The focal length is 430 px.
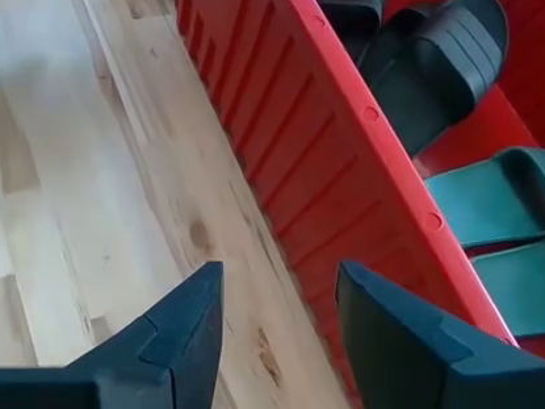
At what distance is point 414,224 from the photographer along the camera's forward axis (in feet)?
0.714

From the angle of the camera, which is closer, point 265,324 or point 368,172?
point 368,172

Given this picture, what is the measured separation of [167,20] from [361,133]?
34.6 cm

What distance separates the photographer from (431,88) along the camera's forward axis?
448 mm

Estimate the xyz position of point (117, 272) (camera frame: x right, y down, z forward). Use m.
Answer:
(-0.134, 0.059, 0.356)

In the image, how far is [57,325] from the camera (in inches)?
12.85

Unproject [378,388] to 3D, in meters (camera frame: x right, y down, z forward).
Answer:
(0.020, 0.035, 0.083)

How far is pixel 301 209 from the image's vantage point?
1.135 ft

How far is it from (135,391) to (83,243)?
348 mm

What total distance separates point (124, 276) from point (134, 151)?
123mm

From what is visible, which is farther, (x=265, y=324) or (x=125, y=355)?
(x=265, y=324)

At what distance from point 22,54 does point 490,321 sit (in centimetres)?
45.3

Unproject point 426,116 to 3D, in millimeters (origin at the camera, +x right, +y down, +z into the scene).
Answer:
(164, -95, 468)

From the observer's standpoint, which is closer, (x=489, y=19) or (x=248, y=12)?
(x=248, y=12)

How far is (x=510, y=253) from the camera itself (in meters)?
0.465

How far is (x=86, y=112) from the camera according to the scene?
40.3 centimetres

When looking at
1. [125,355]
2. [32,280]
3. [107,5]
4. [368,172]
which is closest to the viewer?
[125,355]

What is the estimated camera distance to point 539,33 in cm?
55.3

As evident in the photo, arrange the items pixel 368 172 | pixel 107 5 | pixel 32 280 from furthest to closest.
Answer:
pixel 107 5 > pixel 32 280 > pixel 368 172

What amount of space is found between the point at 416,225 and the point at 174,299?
16.4 centimetres

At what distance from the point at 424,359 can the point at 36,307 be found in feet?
1.123

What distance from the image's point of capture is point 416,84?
45.6 centimetres

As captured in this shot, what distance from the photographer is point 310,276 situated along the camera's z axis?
1.237 feet
